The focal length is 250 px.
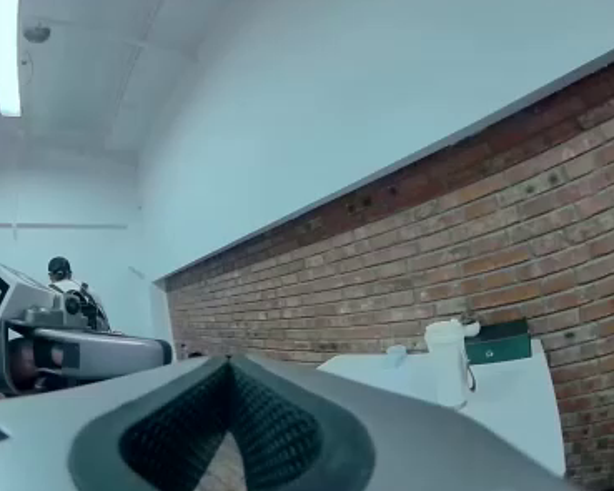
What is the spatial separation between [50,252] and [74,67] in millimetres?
1811

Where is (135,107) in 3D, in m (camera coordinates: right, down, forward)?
(-1.657, -1.416, 1.895)

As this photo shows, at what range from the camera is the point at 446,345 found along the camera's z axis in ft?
1.733

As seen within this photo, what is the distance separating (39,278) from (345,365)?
2.718 metres

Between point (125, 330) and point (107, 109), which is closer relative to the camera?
point (107, 109)

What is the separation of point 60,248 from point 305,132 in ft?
8.503

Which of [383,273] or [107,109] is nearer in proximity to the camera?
[383,273]

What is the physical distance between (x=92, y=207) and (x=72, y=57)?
1598 millimetres

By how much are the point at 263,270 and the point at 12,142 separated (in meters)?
3.118

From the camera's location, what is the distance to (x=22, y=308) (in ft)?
0.371

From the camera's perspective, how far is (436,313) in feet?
2.998

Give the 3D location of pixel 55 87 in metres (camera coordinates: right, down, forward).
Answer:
(-2.100, -1.410, 1.212)

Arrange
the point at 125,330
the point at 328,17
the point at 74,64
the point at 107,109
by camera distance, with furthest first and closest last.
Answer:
the point at 125,330 → the point at 107,109 → the point at 74,64 → the point at 328,17

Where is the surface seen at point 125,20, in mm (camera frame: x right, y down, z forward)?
(-1181, -1639, 1068)

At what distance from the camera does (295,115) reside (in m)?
1.082

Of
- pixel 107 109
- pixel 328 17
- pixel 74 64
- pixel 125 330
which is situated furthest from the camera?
pixel 125 330

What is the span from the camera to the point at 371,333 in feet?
3.511

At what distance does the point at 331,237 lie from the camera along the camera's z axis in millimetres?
1185

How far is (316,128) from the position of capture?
102.0cm

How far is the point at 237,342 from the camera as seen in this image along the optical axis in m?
1.656

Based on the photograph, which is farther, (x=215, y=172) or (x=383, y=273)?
(x=215, y=172)

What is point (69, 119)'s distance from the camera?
62.58 inches

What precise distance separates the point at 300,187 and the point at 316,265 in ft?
1.272
